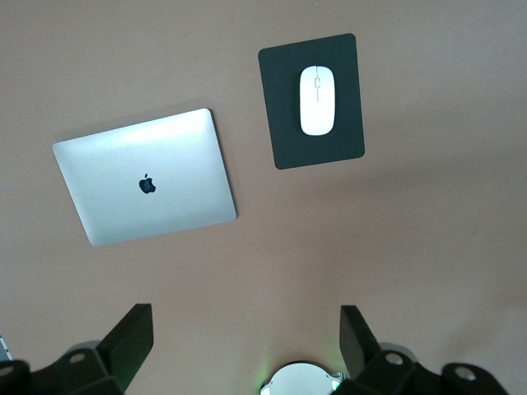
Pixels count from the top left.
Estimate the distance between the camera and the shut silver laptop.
23.5 in
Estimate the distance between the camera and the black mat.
22.8 in
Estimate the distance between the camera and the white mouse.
21.0 in
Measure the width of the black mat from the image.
6.5 in
